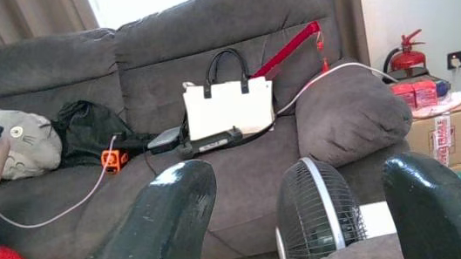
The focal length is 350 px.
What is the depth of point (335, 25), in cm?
126.9
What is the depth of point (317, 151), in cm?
82.3
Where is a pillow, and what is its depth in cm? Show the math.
Location: (36, 146)
Endpoints: (27, 114), (33, 175)
Span in pixels = √((33 - 27)² + (175 - 114)²) = 61 px
True span ≈ 22.0 cm
Distance from the camera = focal length × true span / span in pixels = 350 × 22.0 / 61 = 126.2 cm
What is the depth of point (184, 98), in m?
1.297
